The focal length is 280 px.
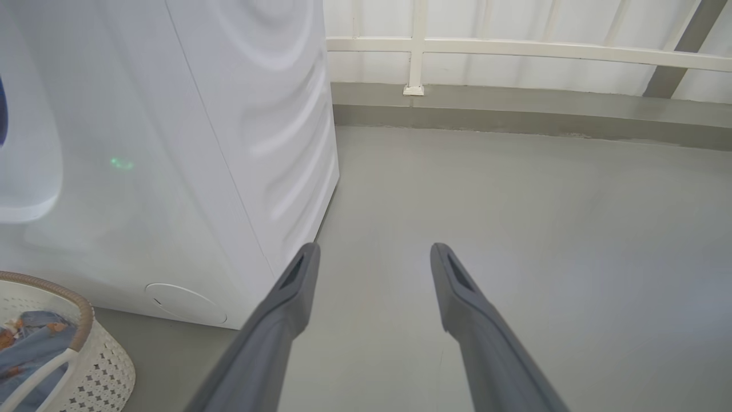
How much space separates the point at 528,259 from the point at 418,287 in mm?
212

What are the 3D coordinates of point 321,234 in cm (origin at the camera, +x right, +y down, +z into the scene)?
(-8.4, 6.2, 57.7)

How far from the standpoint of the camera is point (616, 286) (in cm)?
45.5

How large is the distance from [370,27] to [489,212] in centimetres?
69.0

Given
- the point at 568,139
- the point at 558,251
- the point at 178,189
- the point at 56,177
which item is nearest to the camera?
the point at 178,189

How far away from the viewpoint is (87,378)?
0.913 feet

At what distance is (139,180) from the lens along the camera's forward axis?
0.220 metres

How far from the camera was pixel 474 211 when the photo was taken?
0.620 m

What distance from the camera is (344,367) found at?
0.380 meters

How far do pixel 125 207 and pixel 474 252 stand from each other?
0.510m

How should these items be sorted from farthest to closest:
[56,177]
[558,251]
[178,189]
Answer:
[558,251] > [56,177] > [178,189]

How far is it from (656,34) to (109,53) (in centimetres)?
127.0

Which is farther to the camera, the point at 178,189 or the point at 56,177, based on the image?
the point at 56,177

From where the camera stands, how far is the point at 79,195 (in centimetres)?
24.6

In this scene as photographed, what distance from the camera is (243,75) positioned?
10.56 inches

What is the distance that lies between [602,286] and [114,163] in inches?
25.88

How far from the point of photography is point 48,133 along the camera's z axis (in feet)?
0.730

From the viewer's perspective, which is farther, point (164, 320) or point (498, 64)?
point (498, 64)

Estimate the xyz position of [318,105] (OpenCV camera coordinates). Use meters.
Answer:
(-0.077, -0.169, 0.488)

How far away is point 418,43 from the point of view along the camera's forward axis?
852 millimetres

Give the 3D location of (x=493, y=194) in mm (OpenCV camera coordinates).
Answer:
(305, -24, 665)

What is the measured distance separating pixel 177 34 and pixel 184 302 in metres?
0.311

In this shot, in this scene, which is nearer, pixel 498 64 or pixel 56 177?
pixel 56 177
